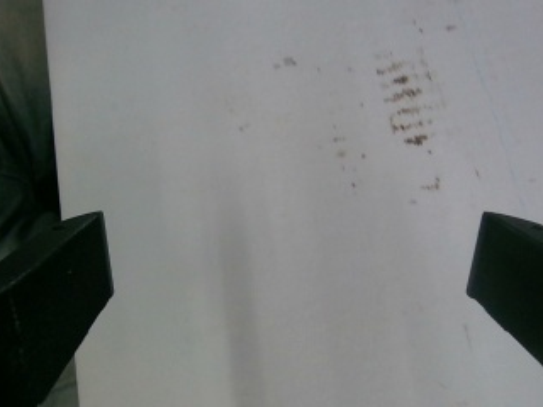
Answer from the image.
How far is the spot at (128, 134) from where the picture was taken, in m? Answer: Maybe 0.238 metres.
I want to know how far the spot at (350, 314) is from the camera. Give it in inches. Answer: That's 9.1 inches.
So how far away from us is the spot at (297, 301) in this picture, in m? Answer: Around 0.229 metres.
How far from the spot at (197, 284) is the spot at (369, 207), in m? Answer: They're about 0.120 metres apart.
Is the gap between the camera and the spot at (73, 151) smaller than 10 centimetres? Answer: No
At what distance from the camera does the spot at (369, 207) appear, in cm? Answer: The depth is 24.5 centimetres.
